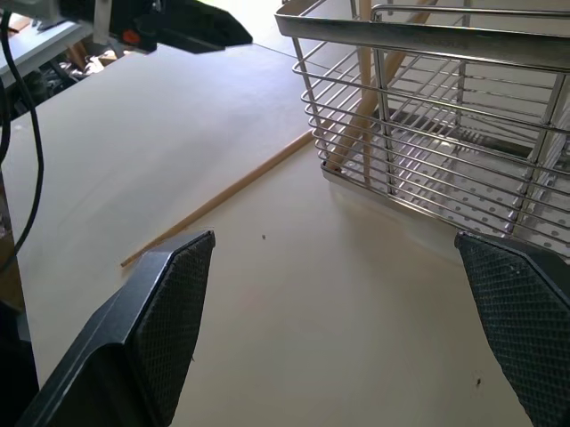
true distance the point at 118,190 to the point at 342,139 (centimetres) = 25
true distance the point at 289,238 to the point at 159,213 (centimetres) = 14
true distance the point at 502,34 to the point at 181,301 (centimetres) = 13
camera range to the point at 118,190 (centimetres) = 38
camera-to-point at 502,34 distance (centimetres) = 11
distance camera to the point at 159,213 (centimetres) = 34
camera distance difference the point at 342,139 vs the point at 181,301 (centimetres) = 18
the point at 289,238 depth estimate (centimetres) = 28
